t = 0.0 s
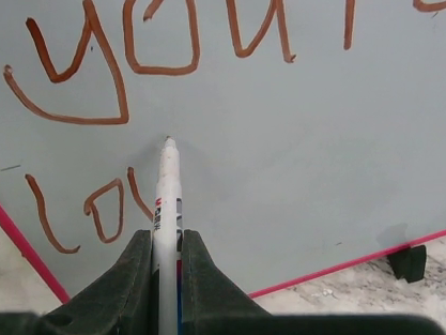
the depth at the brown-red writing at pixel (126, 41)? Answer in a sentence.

From where the picture was taken, the brown-red writing at pixel (126, 41) is about 6.2 in away.

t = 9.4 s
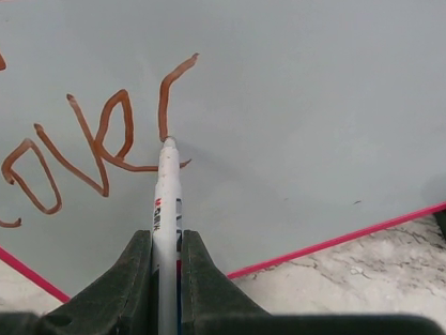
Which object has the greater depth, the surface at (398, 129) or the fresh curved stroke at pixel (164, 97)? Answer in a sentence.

Of the surface at (398, 129) and the fresh curved stroke at pixel (164, 97), the one farther from the camera is the surface at (398, 129).

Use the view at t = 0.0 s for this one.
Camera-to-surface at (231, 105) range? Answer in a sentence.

The camera sees the surface at (231, 105) at a depth of 7.6 in.

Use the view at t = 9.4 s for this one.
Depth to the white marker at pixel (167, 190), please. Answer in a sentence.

The z-distance from the camera to the white marker at pixel (167, 190) is 5.9 in.

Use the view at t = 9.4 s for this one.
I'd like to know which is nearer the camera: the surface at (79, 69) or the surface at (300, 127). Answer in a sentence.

Of the surface at (79, 69) and the surface at (300, 127), the shallower in depth is the surface at (79, 69).

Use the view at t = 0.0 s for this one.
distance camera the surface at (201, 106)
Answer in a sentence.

Seen from the camera, the surface at (201, 106) lies at a depth of 7.4 in.

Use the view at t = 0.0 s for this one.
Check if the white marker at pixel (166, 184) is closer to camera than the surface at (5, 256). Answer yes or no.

yes

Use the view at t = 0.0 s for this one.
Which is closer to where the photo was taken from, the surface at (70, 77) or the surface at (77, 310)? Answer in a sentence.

Weighing the surface at (70, 77) against the surface at (77, 310) for camera distance, the nearer is the surface at (77, 310).

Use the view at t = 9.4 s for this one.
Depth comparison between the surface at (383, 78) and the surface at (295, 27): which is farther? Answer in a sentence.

Depth comparison of the surface at (383, 78) and the surface at (295, 27): the farther is the surface at (383, 78).

